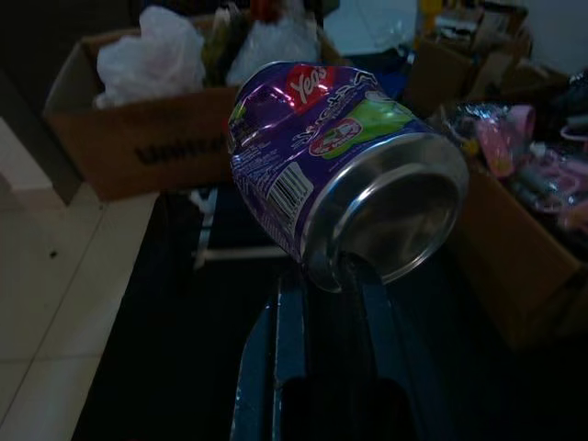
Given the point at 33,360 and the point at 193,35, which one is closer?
the point at 193,35

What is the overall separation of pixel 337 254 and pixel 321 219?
12 millimetres

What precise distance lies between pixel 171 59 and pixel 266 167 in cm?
48.2

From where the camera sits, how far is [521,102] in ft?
2.86

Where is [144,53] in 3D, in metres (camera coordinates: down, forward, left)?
(-0.224, 0.517, 0.205)

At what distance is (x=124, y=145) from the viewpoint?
1.885ft

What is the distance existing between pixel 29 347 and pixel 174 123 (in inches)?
29.63

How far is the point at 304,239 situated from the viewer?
0.355 ft

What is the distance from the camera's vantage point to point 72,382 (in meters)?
0.85

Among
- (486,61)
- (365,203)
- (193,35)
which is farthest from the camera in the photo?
(486,61)

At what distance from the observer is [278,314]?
81mm

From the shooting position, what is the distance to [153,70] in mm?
529

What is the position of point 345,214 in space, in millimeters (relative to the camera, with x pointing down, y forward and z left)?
(0, 102, -14)

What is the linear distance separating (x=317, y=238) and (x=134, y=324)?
37.23 inches

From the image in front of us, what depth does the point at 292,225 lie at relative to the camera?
11.2 centimetres

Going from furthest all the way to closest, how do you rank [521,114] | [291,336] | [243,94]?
[521,114]
[243,94]
[291,336]

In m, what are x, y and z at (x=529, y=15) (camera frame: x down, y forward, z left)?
(-0.633, 1.178, -0.747)

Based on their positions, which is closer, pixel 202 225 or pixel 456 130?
pixel 456 130

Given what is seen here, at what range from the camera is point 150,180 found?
629mm

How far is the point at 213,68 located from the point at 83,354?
73.6cm

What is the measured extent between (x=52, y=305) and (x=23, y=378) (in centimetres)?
19.0

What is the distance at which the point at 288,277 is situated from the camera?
0.09m

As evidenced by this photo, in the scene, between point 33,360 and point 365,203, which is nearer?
point 365,203
